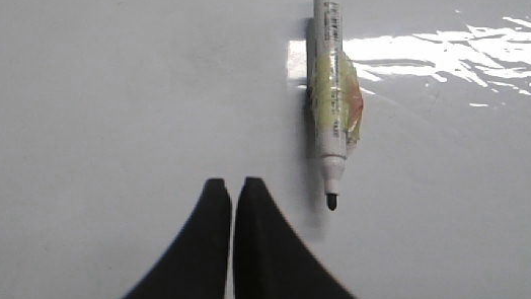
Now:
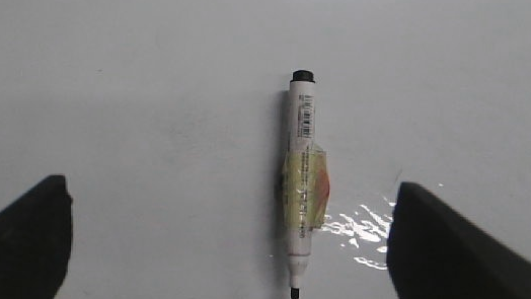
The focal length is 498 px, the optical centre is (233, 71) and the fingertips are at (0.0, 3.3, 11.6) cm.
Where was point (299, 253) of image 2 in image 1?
[334, 153]
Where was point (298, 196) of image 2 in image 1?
[329, 96]
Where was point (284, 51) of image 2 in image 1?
out of view
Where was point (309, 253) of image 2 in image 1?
[345, 158]
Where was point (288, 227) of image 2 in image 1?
[319, 129]
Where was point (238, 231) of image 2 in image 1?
[264, 152]
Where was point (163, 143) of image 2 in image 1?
[182, 67]
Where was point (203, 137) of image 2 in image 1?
[224, 61]
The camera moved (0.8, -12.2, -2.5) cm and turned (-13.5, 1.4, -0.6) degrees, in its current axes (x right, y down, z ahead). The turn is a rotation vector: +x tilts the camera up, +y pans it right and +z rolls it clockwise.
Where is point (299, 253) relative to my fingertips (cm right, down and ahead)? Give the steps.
In image 1: (334, 153)
Lens distortion: small
With the camera's turn undone = (334, 153) rotated by (13.5, -1.4, 0.6) degrees = (320, 36)
Parallax in y = 36 - 253 = -217 px
Pixels from centre = 36 - 71 = -35 px
Depth = (focal length · move down - pixels from centre · move ahead) / parallax = (498 · (-12.2) - (-35) · (-2.5)) / (-217) = (-6075.6 - 87.5) / (-217) = -6163.1 / (-217) = 28.4 cm
Right of the camera = (x - centre x) · depth / focal length = (299 - 233) · 28.4 / 498 = 3.8 cm
Down from the camera = (y - centre y) · depth / focal length = (253 - 71) · 28.4 / 498 = 10.4 cm
Offset = (right, down, depth) - fingertips = (3.8, 10.4, 28.4) - (0.0, 3.3, 11.6) = (3.8, 7.1, 16.8) cm
Would the fingertips close on that exact spot? no
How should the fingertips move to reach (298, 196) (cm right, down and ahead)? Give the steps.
In image 1: (329, 96)
Lens distortion: small
With the camera's turn undone = (329, 96) rotated by (13.5, -1.4, 0.6) degrees = (318, -21)
Parallax in y = -21 - 196 = -217 px
Pixels from centre = -21 - 71 = -92 px
Depth = (focal length · move down - pixels from centre · move ahead) / parallax = (498 · (-12.2) - (-92) · (-2.5)) / (-217) = (-6075.6 - 230) / (-217) = -6305.6 / (-217) = 29.1 cm
Right of the camera = (x - centre x) · depth / focal length = (298 - 233) · 29.1 / 498 = 3.8 cm
Down from the camera = (y - centre y) · depth / focal length = (196 - 71) · 29.1 / 498 = 7.3 cm
Offset = (right, down, depth) - fingertips = (3.8, 7.3, 29.1) - (0.0, 3.3, 11.6) = (3.8, 4.0, 17.5) cm
Would the fingertips close on that exact spot? no
